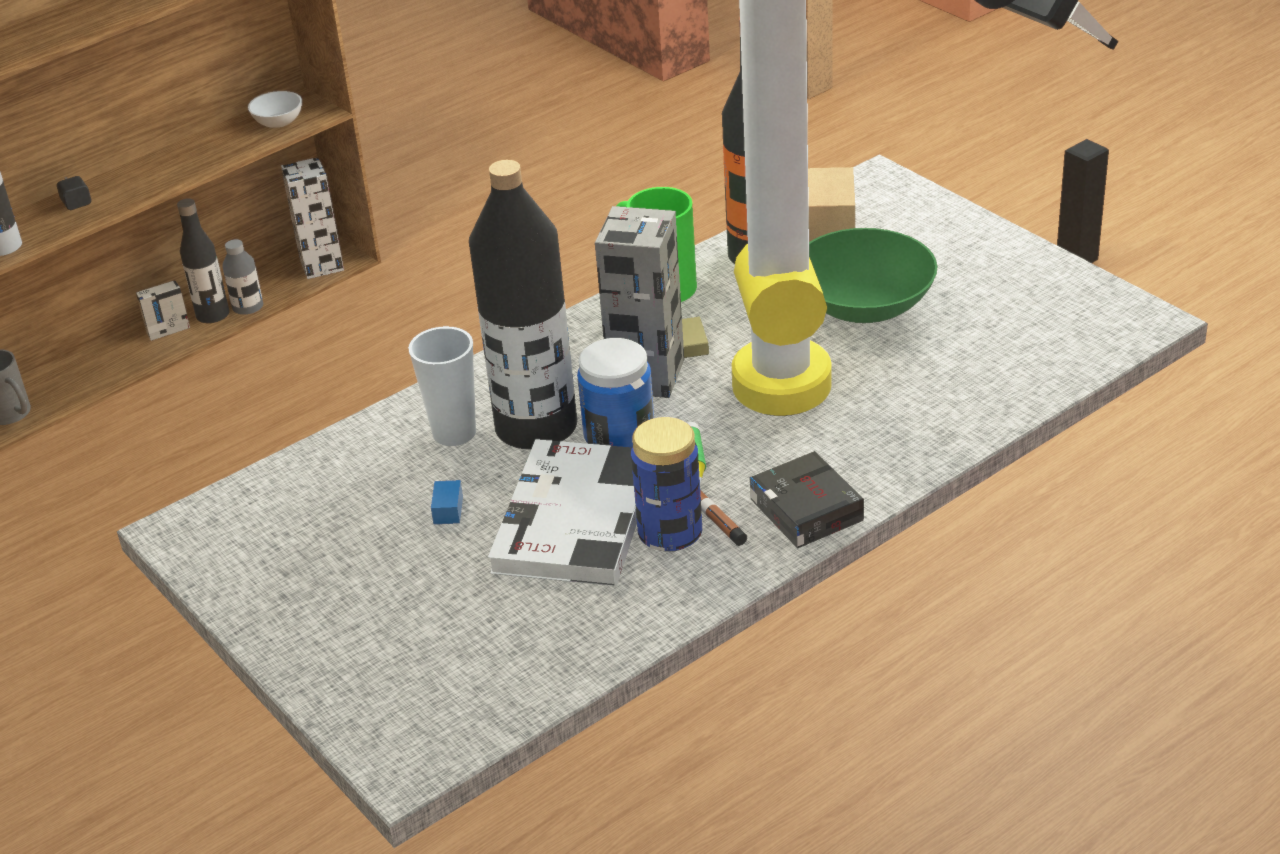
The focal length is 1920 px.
The bottle located at x=522, y=314 sits 1.89 m from the camera.
Seen from the camera, the marker located at x=722, y=520 lies at a depth of 1.87 m.
The depth of the jar located at x=614, y=391 is 1.93 m.
The vector from the book located at x=569, y=515 to the marker located at x=722, y=520 has a length of 0.15 m.
The segment joining the surface at x=736, y=204 and the jar located at x=614, y=391 has a length of 0.37 m.
From the viewpoint of this photo, the book located at x=569, y=515 is 1.88 m away.
Along the camera's viewing axis, the surface at x=750, y=765 is 2.53 m out.
